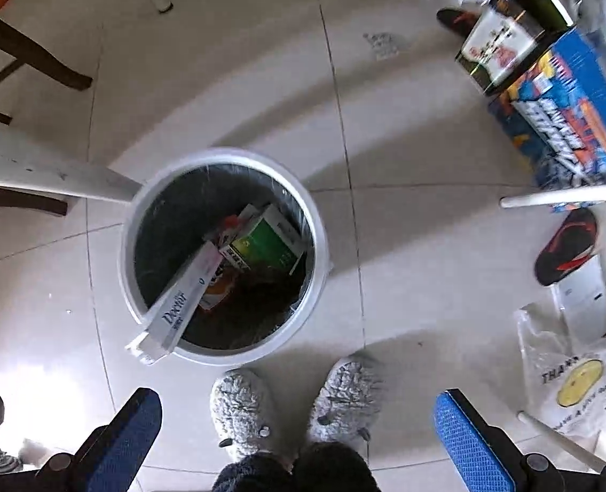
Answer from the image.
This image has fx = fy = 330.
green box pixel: (270, 245)
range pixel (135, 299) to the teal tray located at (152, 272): Not in view.
